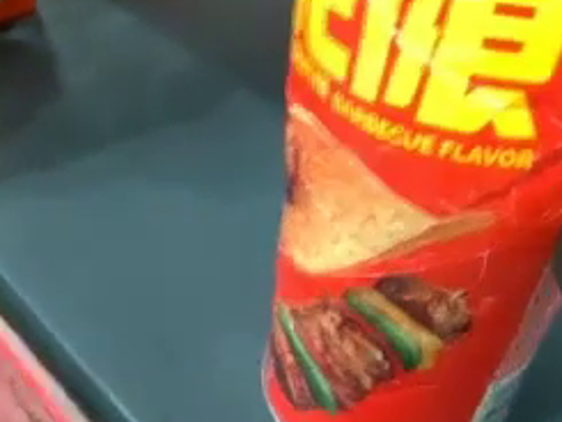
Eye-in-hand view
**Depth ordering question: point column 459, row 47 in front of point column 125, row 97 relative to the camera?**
yep

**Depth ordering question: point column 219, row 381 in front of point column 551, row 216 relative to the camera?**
nope

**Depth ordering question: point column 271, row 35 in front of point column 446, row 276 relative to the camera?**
nope

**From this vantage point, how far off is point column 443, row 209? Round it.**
approx. 0.13 m

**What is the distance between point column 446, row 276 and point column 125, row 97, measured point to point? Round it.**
approx. 0.20 m

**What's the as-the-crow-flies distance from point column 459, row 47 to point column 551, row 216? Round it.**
approx. 0.04 m

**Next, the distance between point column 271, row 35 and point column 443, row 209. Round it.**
approx. 0.24 m

